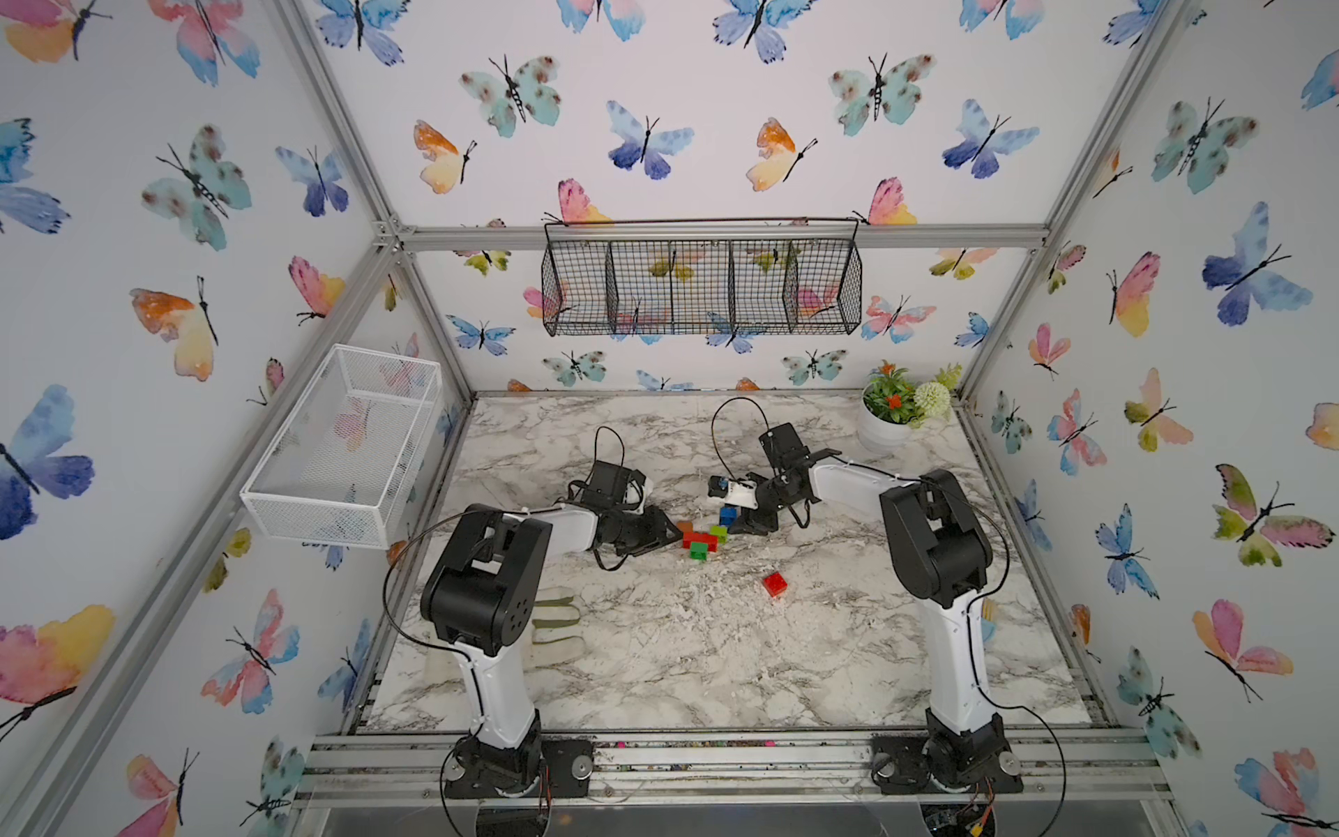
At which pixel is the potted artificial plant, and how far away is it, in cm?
(894, 406), 100.8 cm
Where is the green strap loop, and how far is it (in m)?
(550, 622), 0.890 m
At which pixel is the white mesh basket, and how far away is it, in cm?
(352, 446), 88.0 cm
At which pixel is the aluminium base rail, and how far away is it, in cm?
(340, 771), 76.1 cm
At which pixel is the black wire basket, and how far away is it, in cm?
(622, 277), 100.2 cm
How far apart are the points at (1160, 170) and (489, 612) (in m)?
1.06
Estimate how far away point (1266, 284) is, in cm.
60.8
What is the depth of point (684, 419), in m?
1.20
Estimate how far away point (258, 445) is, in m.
0.63
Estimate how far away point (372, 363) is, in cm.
77.5
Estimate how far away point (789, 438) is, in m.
0.87
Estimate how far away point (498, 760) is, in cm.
64.4
